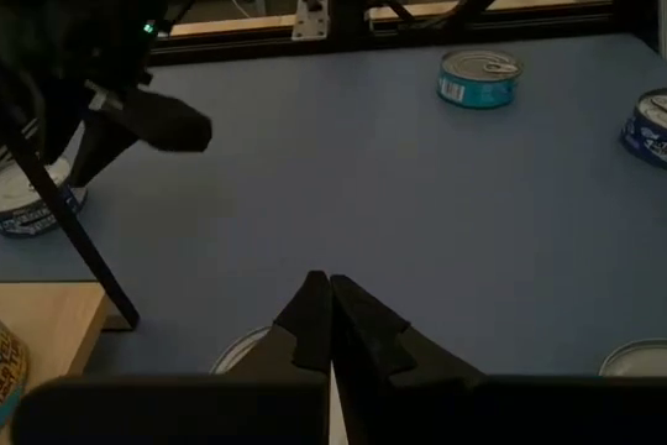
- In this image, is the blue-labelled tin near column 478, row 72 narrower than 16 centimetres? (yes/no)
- yes
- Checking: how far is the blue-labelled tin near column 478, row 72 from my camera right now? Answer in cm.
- Maybe 42 centimetres.
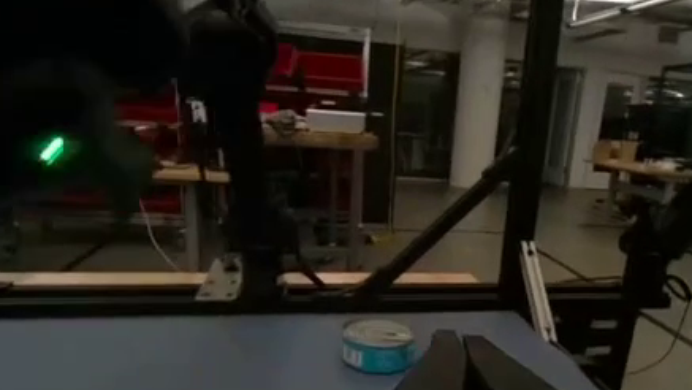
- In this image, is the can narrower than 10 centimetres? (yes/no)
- yes
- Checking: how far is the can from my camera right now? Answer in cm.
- Maybe 55 centimetres.
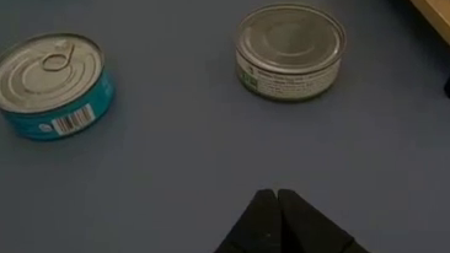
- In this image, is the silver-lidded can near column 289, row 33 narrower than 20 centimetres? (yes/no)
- yes
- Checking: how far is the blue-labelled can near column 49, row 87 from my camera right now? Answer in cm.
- Maybe 29 centimetres.
